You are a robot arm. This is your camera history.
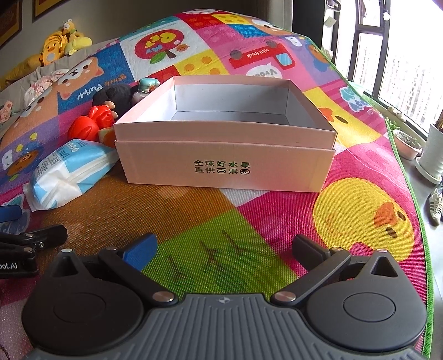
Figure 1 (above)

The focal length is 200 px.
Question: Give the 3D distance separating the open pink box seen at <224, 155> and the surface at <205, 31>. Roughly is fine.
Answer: 47cm

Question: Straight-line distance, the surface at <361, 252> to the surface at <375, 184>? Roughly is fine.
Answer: 11cm

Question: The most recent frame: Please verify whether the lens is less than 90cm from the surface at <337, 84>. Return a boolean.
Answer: true

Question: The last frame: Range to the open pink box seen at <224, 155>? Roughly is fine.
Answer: 17cm

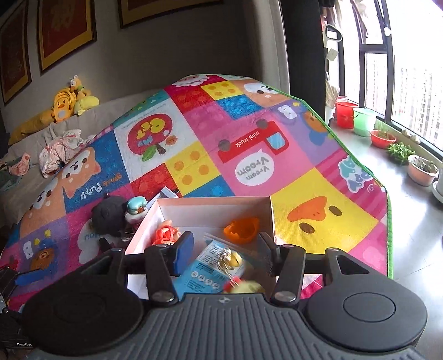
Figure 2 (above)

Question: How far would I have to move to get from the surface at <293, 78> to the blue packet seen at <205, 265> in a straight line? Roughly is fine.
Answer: 95cm

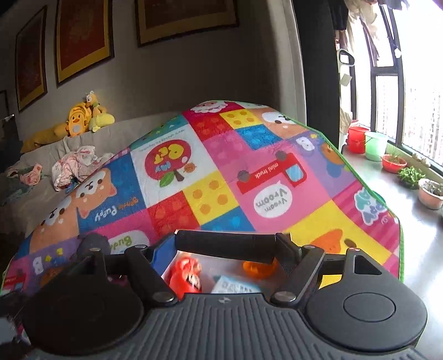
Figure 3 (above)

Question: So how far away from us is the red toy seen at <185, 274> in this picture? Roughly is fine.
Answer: 28cm

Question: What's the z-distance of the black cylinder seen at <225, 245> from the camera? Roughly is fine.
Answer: 13cm

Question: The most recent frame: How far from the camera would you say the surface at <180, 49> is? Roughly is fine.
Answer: 110cm

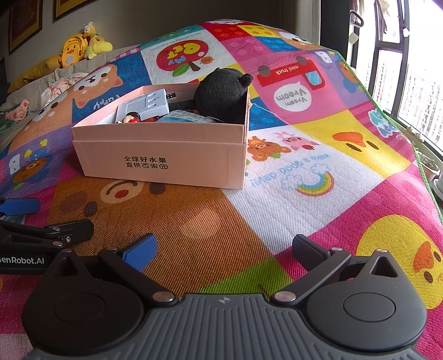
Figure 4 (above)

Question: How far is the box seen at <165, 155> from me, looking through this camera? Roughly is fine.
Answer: 19cm

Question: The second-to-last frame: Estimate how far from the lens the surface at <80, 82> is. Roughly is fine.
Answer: 122cm

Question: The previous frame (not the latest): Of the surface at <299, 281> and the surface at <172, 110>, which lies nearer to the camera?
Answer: the surface at <299, 281>

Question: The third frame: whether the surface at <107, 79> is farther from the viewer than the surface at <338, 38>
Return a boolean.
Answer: false

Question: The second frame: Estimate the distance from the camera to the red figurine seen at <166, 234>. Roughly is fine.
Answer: 31cm

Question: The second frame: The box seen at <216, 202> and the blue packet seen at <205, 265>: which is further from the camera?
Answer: the box

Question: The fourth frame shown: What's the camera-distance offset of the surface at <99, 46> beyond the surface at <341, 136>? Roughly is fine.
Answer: 57cm

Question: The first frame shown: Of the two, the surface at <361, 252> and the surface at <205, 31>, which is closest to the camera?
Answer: the surface at <361, 252>

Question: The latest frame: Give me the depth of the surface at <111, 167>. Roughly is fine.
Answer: 21cm

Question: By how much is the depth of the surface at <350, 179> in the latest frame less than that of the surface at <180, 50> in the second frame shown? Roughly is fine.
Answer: 84cm

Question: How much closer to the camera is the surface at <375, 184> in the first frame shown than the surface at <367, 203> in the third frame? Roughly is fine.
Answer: 21cm

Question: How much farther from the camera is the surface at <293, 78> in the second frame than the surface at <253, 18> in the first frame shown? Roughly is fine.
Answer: 34cm

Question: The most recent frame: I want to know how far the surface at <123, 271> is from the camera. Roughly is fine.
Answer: 7cm

